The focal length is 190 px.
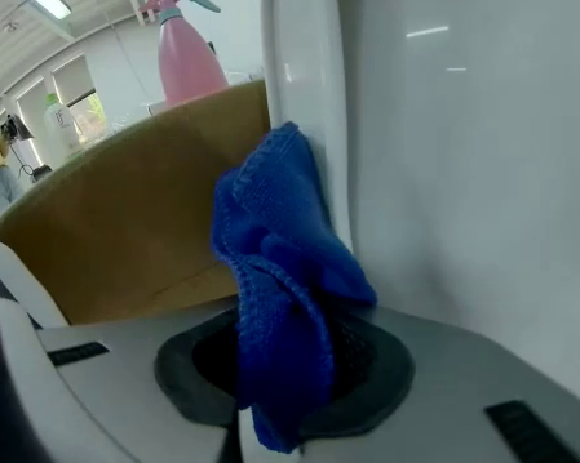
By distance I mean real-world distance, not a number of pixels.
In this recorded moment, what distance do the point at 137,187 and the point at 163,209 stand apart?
0.077ft

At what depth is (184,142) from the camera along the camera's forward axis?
4.19 inches

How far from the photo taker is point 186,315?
0.077 m

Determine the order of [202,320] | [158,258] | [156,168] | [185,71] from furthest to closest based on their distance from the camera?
[185,71] → [158,258] → [156,168] → [202,320]

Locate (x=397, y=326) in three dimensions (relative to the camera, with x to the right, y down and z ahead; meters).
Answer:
(0.042, 0.040, 0.071)

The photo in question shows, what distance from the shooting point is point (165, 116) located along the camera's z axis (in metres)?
0.093

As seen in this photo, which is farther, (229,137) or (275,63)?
(229,137)

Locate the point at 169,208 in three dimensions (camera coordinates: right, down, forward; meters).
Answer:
(-0.085, -0.014, 0.125)

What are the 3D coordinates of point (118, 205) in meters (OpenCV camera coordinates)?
(-0.115, -0.013, 0.106)

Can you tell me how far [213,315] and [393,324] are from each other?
0.246 feet

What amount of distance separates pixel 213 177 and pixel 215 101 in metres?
0.052

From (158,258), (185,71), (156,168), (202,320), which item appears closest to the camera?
(202,320)

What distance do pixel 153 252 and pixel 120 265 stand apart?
0.030 m

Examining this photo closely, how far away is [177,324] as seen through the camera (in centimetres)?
7.0

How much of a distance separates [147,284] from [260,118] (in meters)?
0.164

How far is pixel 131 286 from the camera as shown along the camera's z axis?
140 mm

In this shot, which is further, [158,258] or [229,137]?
[158,258]

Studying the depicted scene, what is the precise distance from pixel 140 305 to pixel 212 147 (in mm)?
156

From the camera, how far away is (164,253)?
141 millimetres

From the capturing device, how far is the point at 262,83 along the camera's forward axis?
0.107m

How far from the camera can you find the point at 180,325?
2.73 inches

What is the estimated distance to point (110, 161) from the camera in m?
0.090

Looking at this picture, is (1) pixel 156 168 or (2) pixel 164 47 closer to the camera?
(1) pixel 156 168
